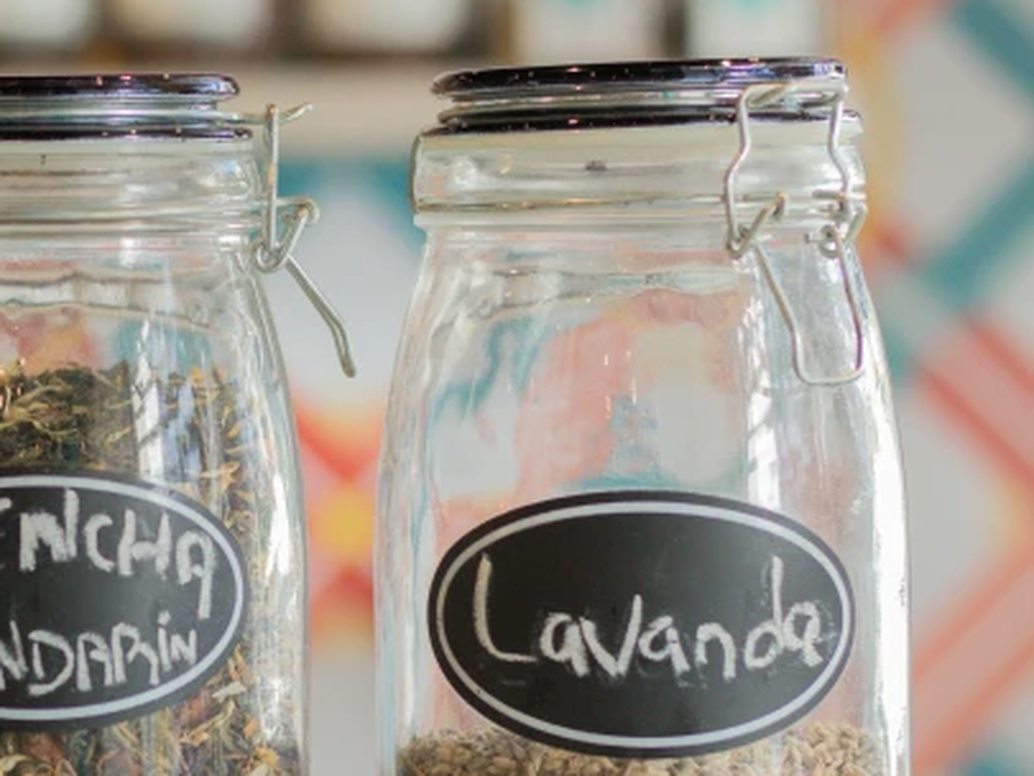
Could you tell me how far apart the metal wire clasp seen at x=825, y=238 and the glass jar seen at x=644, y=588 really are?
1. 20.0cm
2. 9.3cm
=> 2.
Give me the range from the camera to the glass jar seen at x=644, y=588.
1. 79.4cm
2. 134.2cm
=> 1.
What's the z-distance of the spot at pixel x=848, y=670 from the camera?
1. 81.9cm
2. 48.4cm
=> 1.
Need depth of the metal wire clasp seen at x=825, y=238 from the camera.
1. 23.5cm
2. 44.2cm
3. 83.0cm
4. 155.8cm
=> 3.
